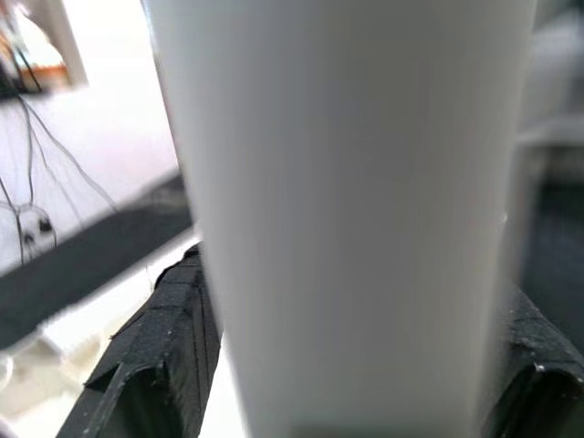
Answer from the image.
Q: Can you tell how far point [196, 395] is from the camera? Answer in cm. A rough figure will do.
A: 7cm or so.
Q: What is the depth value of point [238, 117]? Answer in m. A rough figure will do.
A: Roughly 0.05m from the viewpoint.
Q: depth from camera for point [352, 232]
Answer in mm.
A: 53mm from the camera.
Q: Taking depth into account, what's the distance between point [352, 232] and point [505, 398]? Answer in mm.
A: It comes to 43mm.
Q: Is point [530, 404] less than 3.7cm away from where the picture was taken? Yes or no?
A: no
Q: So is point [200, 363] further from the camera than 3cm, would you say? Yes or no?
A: yes
